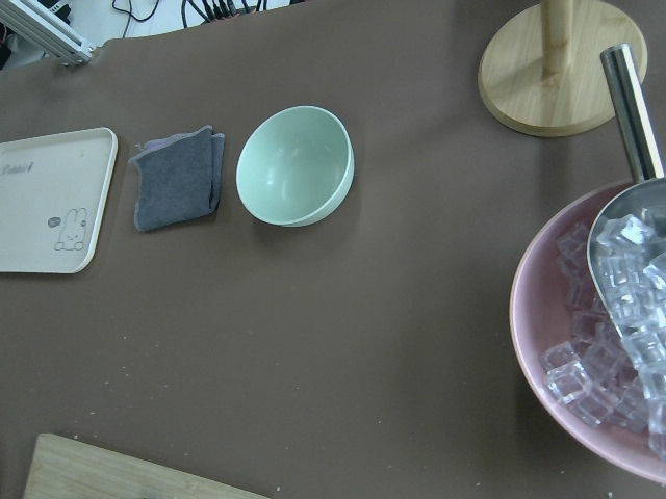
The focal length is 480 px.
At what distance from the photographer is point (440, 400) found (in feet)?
1.417

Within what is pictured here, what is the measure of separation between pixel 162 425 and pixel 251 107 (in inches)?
15.72

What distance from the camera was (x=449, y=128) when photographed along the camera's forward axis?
502mm

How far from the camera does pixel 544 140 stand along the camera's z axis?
0.459 m

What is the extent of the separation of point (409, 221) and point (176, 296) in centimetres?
29.7

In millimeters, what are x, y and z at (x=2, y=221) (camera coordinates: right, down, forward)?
(-529, -42, 765)

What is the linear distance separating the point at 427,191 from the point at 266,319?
21.9 cm

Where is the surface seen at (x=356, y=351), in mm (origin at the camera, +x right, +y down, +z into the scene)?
(22, 103, 475)

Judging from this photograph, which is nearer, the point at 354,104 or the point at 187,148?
the point at 354,104

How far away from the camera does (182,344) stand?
1.844 feet

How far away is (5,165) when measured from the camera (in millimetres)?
803

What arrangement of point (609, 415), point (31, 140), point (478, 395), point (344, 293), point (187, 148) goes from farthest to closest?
point (31, 140)
point (187, 148)
point (344, 293)
point (478, 395)
point (609, 415)

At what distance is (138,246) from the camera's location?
0.633 metres

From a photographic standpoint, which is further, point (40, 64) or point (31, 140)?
point (40, 64)

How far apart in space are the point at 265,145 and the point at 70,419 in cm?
42.0

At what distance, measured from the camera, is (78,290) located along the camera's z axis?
65.6 centimetres

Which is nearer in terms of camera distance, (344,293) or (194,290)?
(344,293)

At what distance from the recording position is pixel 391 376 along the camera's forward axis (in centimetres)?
45.5

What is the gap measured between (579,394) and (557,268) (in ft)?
0.321

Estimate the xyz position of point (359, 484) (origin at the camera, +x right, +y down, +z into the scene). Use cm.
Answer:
(2.3, 21.7, 43.9)

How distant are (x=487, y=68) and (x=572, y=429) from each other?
353 millimetres

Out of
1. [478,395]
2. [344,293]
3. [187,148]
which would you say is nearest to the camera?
[478,395]

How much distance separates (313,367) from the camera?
1.603 ft
